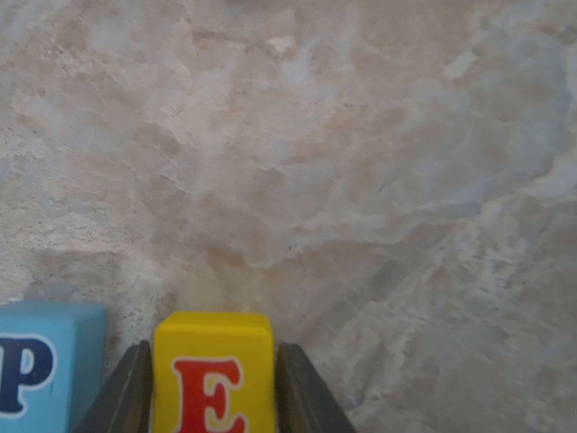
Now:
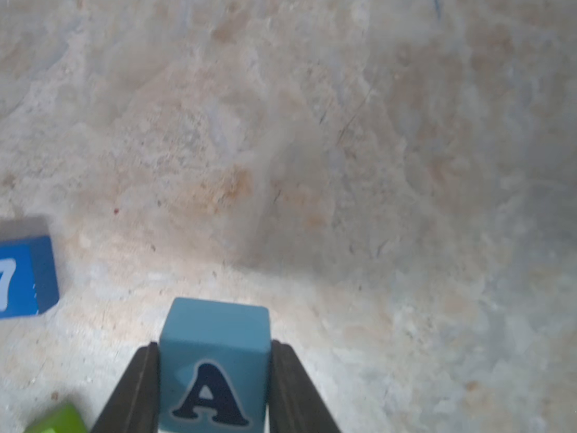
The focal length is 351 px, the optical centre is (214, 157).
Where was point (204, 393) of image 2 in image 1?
moved
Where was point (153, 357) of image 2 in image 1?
on the gripper
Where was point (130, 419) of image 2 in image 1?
on the gripper
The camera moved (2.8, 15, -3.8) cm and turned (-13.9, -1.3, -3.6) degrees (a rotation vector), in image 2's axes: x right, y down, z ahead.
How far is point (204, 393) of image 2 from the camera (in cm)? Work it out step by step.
In image 1: it moved, so can't triangulate
Estimated depth: about 8.4 cm
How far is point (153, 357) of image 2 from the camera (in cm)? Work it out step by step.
In image 1: it moves with the camera, so can't triangulate
Estimated depth: about 8.5 cm
